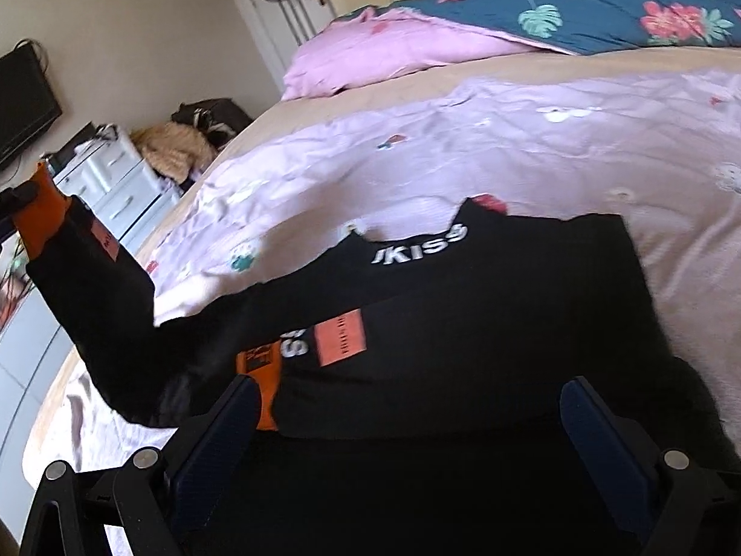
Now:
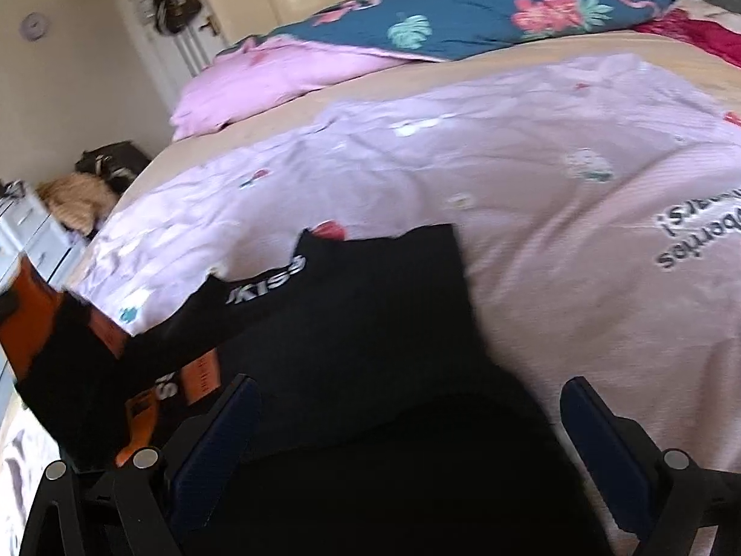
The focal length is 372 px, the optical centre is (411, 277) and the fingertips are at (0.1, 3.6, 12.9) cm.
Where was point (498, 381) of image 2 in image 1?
[677, 374]
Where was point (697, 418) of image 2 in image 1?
out of view
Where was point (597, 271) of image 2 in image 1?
out of view
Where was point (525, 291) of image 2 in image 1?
[691, 291]
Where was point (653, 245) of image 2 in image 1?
out of view
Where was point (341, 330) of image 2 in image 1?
[516, 305]
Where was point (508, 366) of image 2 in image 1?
[684, 360]
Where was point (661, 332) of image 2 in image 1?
out of view
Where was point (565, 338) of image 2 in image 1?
[726, 341]
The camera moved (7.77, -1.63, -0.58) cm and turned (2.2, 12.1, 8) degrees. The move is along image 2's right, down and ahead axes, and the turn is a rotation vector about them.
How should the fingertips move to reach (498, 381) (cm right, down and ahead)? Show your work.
Match in image 1: (677, 374)
Lens distortion: too large to triangulate
Estimated depth ≈ 21.0 cm
Right of the camera ≈ 5.2 cm
Down from the camera ≈ 6.2 cm
From the fingertips = (right, down, depth) − fingertips = (5.2, 6.2, 21.0) − (0.1, 3.6, 12.9) = (5.1, 2.6, 8.1) cm
Between the fingers? no
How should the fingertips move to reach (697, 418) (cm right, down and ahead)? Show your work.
Match in image 1: out of view, so can't triangulate
Estimated depth ≈ 15.4 cm
Right of the camera ≈ 16.4 cm
Down from the camera ≈ 8.1 cm
From the fingertips = (right, down, depth) − fingertips = (16.4, 8.1, 15.4) − (0.1, 3.6, 12.9) = (16.3, 4.5, 2.5) cm
Between the fingers? no
